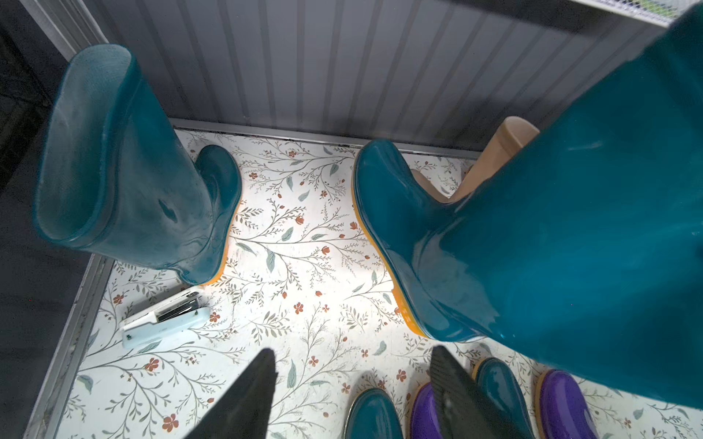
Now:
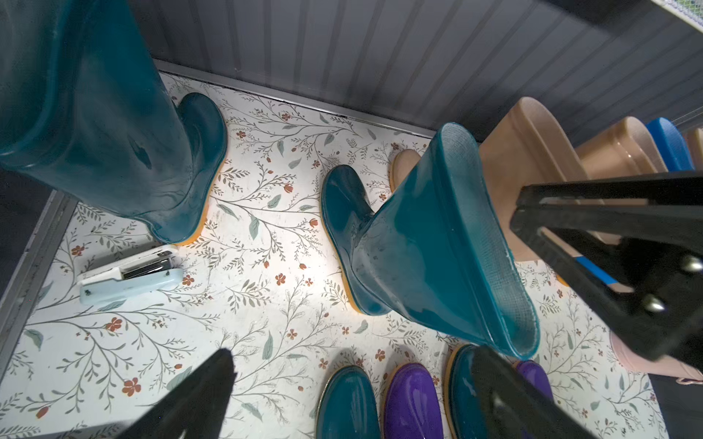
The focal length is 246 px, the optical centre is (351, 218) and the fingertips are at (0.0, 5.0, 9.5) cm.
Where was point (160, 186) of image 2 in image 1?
[186, 236]
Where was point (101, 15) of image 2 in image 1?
[134, 109]
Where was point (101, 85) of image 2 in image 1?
[136, 165]
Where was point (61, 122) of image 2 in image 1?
[110, 205]
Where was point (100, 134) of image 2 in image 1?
[137, 206]
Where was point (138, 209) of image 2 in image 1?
[170, 260]
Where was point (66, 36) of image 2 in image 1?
[111, 135]
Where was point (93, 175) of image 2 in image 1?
[134, 240]
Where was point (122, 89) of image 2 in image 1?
[152, 164]
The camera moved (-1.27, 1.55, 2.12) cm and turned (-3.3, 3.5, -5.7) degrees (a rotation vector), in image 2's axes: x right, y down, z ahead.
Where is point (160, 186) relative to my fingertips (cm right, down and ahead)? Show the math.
Same point in image 1: (186, 236)
Lens distortion: small, but non-square pixels can throw off triangulation
Estimated depth ≈ 24.9 cm
Right of the camera ≈ -19.3 cm
Down from the camera ≈ -3.0 cm
From the fingertips = (right, down, depth) − fingertips = (-19.3, -3.0, 24.9) − (0.0, 5.0, 9.5) = (-19.3, -8.0, 15.4) cm
If I closed now, would that point be between the fingertips? no
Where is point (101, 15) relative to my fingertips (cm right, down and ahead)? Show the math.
Same point in image 1: (134, 109)
Lens distortion: small
With the camera's turn undone = (134, 109) rotated by (3.3, -3.5, 5.7) degrees = (112, 60)
Parallax in y = 60 − 15 = 45 px
Pixels from centre = 60 − 218 = -158 px
Depth = (focal length × move down − pixels from centre × move ahead) / parallax = (246 × 1.55 − (-158) × 2.12) / 45 = (381.3 − (-334.96)) / 45 = 716.26 / 45 = 15.9 cm
Right of the camera ≈ -16.2 cm
Down from the camera ≈ -12.4 cm
From the fingertips = (right, down, depth) − fingertips = (-16.2, -12.4, 15.9) − (0.0, 5.0, 9.5) = (-16.2, -17.4, 6.4) cm
If I closed now, would that point be between the fingertips? no
